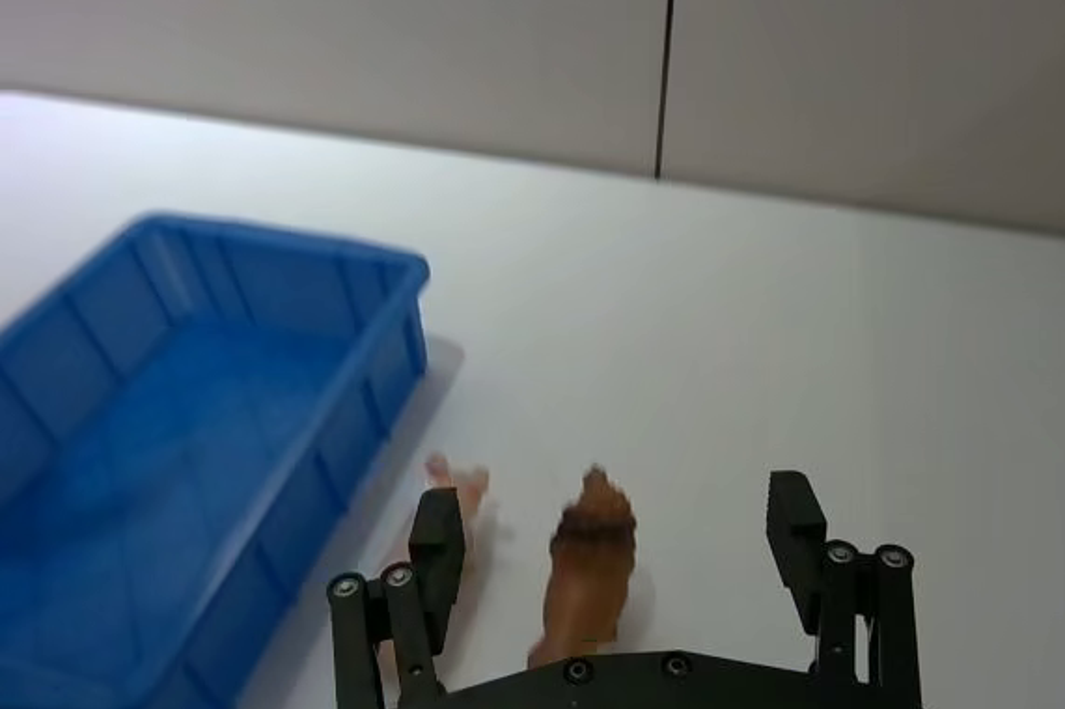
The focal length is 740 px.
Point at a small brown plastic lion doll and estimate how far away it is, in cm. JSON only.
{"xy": [594, 536], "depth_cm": 30.2}
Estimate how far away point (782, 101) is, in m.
0.523
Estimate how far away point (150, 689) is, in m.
0.230
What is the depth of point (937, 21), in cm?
46.0
